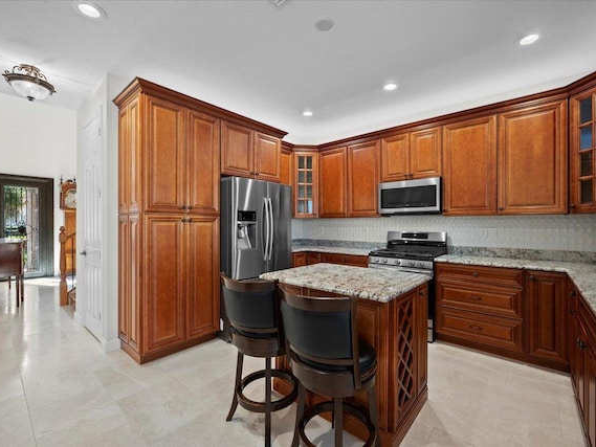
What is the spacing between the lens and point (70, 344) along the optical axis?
316cm

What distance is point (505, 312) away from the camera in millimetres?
2713

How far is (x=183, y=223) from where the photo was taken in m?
3.01

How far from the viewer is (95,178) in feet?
10.9

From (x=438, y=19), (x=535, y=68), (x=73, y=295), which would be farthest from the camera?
(x=73, y=295)

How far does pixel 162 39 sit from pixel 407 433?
3388 millimetres

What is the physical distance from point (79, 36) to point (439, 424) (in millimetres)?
3935

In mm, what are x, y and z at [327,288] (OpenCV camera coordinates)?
(176, 380, 1679)

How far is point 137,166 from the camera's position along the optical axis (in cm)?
275

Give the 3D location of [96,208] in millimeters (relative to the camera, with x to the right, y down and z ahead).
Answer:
(-2181, -159, 3257)

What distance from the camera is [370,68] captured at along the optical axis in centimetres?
279

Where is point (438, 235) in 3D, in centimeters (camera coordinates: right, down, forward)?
(185, 15, 369)

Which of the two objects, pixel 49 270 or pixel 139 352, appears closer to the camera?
pixel 139 352

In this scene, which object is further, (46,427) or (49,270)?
(49,270)

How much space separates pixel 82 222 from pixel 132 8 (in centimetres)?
265

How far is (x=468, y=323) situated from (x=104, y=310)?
12.4 ft

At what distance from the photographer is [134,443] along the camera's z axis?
5.80 feet

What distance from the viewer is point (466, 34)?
7.26 ft

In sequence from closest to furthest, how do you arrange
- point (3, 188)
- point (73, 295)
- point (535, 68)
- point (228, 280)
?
point (228, 280) < point (535, 68) < point (73, 295) < point (3, 188)

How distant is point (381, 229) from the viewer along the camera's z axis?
4.33m

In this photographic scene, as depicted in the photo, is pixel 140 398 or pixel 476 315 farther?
pixel 476 315

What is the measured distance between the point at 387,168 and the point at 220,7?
270 cm

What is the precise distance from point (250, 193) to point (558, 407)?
10.7ft
